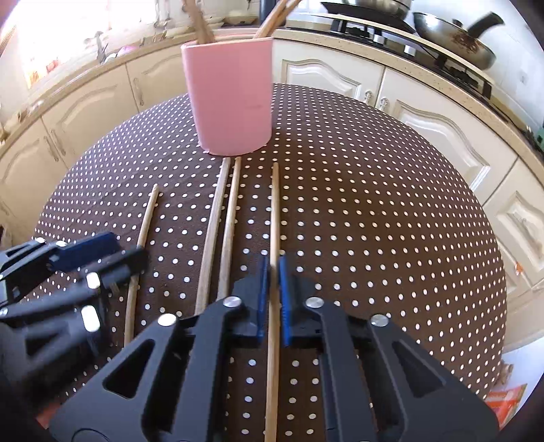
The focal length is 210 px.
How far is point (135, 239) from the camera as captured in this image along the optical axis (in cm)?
13.8

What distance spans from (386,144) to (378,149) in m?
0.020

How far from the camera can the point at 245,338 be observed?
64mm

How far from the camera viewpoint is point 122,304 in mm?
106

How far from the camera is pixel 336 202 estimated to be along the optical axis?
16.5 centimetres

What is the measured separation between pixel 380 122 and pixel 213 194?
25.3 cm

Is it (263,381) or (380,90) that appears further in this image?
(380,90)

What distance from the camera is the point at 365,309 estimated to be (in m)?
0.112

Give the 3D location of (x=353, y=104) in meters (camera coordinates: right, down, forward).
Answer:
(0.130, -0.169, 0.293)

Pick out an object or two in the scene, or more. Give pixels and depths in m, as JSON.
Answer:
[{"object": "pink cylindrical holder", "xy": [231, 99], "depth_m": 0.153}]

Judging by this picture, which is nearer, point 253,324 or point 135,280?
point 253,324

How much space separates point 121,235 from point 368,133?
29.1 cm

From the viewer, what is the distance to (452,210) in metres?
0.163

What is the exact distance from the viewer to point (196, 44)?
0.146 metres

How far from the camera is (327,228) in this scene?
150mm

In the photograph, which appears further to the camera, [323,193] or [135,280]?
[323,193]

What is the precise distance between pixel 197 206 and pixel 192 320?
0.102 meters

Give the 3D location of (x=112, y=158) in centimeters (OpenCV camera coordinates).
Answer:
(-20.3, -6.4, 20.3)
